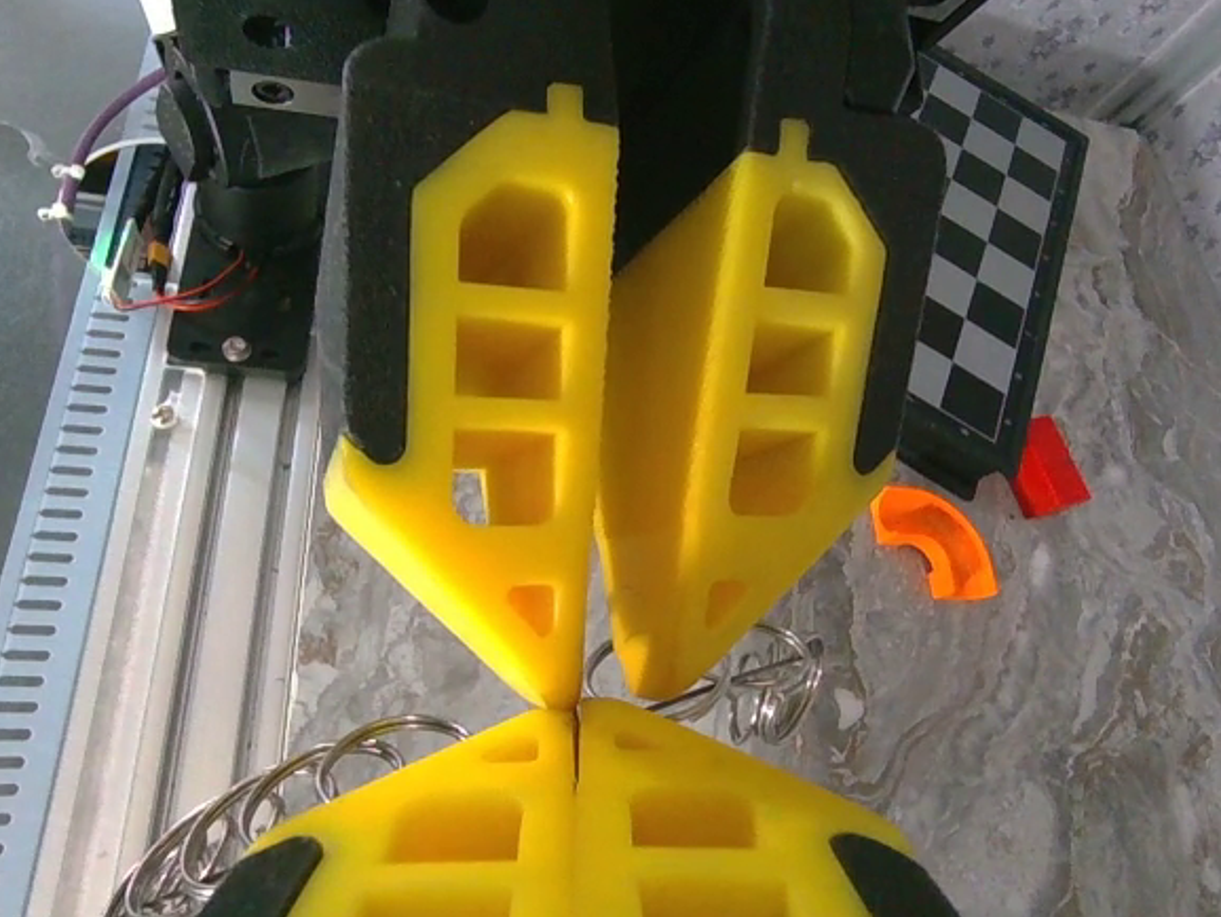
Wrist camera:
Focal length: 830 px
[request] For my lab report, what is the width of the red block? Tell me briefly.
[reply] It's about 40 millimeters across.
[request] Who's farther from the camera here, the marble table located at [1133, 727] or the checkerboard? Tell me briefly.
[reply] The checkerboard, it's more distant.
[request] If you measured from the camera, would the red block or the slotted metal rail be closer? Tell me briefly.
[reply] The slotted metal rail sits closer.
